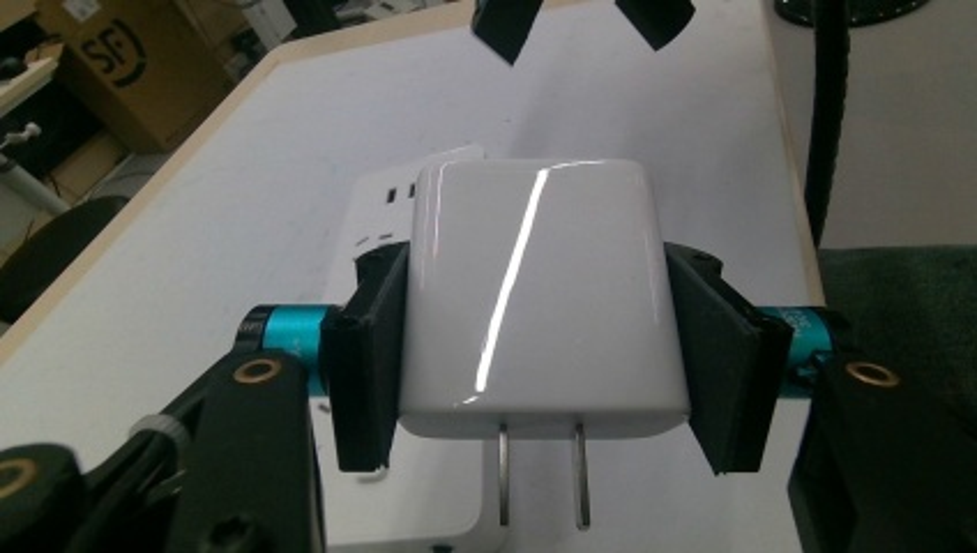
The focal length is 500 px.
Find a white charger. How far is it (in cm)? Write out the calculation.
Location: (544, 353)
Edge pixels: (404, 344), (678, 344)
Size in the image = 678 − 404 = 274 px
Physical size ≈ 5.0 cm
Depth = focal length × physical size ÷ size in the image = 500 × 5.0 ÷ 274 = 9.1 cm
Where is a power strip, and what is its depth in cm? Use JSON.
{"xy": [411, 508], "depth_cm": 17.2}
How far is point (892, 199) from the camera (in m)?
1.02
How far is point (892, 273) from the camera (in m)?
0.30
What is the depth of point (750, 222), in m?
0.24
